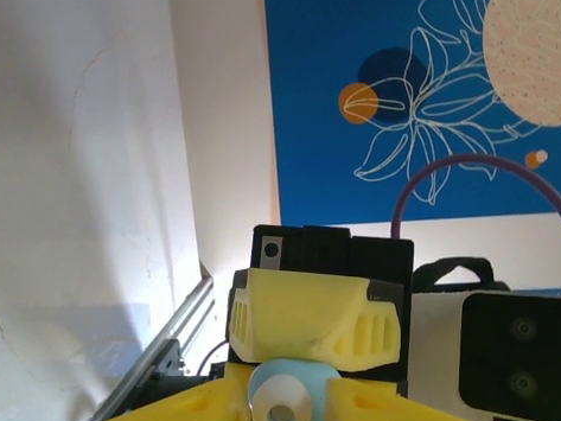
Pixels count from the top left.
**In this photo, does point [216, 157] lie less than 0.4 metres from the point the shot was taken from? Answer yes or no.**
No

**In this photo, does point [364, 40] lie less than 0.4 metres from the point the shot was taken from? Answer yes or no.**
No

**In this photo, does point [97, 222] lie less than 0.25 metres from the point the shot was taken from? Answer yes or no.**
No

